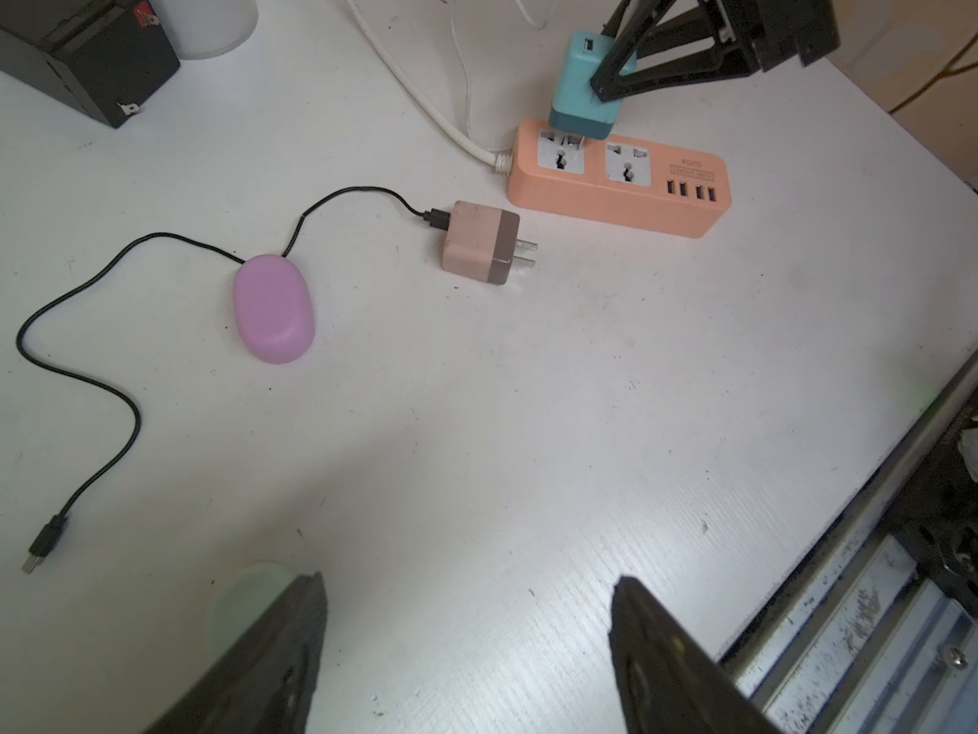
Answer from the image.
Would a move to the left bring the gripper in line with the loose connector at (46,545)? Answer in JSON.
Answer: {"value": true}
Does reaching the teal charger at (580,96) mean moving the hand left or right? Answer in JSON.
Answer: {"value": "right"}
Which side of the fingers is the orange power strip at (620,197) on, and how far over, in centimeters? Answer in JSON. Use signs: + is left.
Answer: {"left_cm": -10.7}
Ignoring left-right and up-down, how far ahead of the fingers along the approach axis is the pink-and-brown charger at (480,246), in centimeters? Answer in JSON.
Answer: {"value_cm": 20.2}
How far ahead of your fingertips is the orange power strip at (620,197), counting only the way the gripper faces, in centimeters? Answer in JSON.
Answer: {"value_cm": 24.1}
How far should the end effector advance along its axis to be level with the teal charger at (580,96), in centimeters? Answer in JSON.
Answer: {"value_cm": 24.1}
